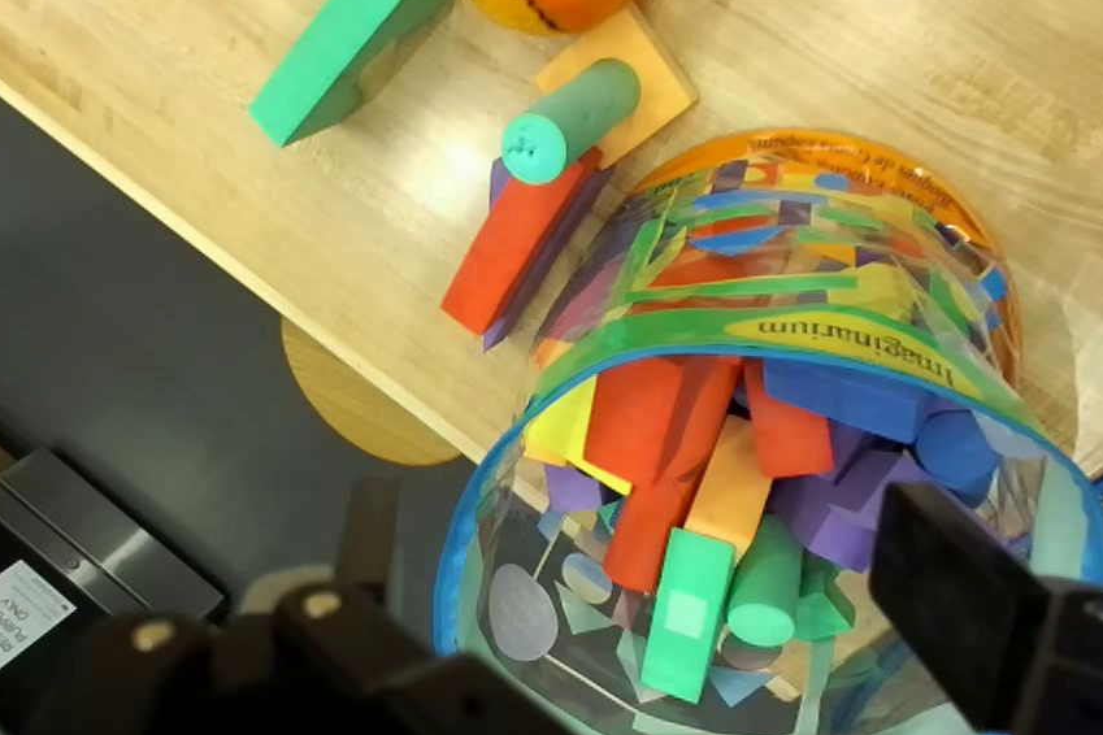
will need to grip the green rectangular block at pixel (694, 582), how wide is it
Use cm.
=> Approximately 4 cm
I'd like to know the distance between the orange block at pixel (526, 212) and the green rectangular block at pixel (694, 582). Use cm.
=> Approximately 25 cm
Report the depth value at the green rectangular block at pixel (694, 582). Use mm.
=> Approximately 559 mm
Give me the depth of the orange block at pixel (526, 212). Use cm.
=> Approximately 60 cm
